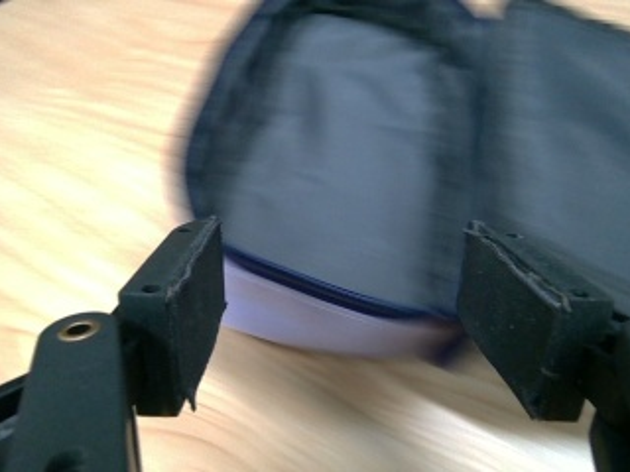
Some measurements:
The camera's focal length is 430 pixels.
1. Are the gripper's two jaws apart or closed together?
Apart
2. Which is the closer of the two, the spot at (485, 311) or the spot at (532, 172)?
the spot at (485, 311)
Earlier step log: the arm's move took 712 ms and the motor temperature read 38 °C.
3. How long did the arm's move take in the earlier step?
712 ms
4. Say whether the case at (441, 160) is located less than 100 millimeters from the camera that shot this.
no
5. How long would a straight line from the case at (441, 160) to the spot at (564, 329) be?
140 millimeters
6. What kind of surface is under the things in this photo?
They are on a light surface with a wood grain look.
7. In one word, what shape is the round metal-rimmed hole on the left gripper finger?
Circular
